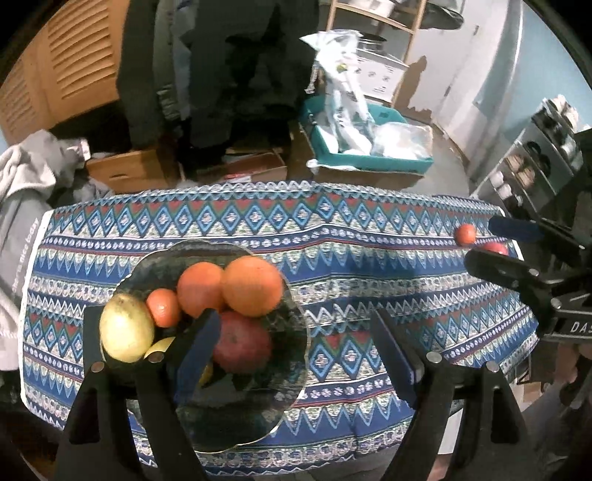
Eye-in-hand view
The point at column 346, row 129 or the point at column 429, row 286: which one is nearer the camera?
point at column 429, row 286
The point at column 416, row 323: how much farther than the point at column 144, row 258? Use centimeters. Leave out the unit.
5.8
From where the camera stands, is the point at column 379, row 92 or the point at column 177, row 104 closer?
point at column 177, row 104
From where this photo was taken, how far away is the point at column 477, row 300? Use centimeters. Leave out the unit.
33.4
